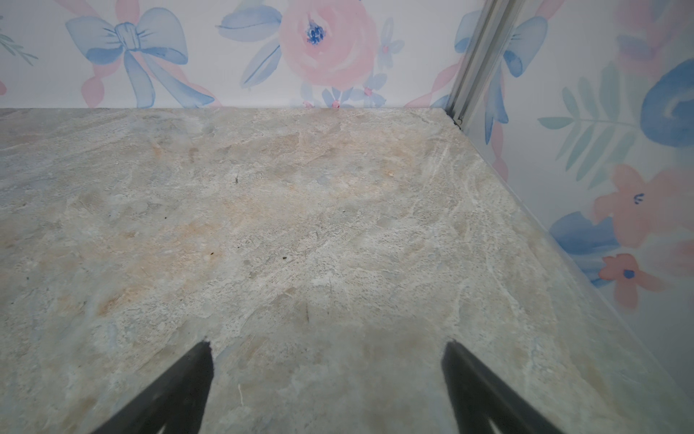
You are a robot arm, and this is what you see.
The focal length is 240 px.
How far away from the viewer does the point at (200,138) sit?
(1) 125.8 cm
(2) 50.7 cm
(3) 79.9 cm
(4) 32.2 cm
4
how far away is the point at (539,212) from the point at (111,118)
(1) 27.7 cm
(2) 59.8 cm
2
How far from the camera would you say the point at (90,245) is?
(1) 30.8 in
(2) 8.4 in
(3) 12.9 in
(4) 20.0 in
2
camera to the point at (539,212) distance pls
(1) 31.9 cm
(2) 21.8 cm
1
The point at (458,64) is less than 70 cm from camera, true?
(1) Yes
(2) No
1
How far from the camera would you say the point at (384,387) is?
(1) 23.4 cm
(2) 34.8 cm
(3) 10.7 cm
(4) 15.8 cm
4
